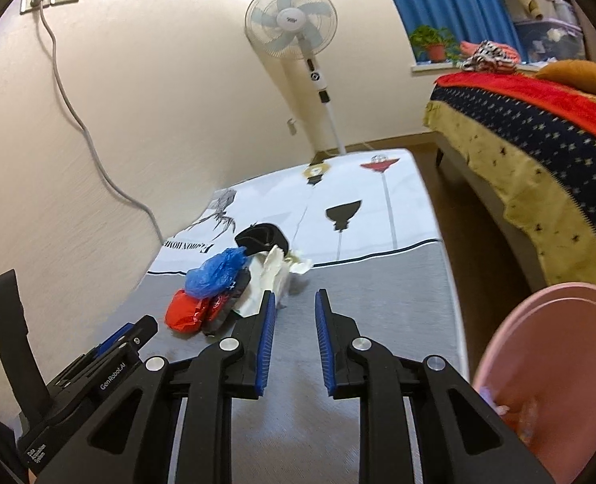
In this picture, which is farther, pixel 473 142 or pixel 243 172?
pixel 243 172

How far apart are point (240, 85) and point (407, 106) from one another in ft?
3.33

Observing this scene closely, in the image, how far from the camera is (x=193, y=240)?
45.2 cm

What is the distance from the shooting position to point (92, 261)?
0.999 ft

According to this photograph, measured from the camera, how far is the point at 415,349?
159 mm

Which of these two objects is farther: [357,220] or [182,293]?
[357,220]

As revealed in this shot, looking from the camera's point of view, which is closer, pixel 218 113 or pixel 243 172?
pixel 218 113

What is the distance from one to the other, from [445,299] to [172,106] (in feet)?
2.16

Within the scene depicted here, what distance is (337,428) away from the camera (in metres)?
0.13

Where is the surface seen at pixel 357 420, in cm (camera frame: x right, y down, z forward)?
(4.2, 12.3, 13.4)

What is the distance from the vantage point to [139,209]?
1.338 ft

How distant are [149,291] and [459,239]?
0.89 metres

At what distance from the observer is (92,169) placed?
0.31 m

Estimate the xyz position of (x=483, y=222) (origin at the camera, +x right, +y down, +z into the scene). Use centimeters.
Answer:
(68.6, -7.0, 71.5)

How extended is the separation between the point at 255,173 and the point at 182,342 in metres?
0.70

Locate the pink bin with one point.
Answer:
[554,377]

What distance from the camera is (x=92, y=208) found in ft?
1.02

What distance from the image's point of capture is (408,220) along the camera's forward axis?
0.28 meters
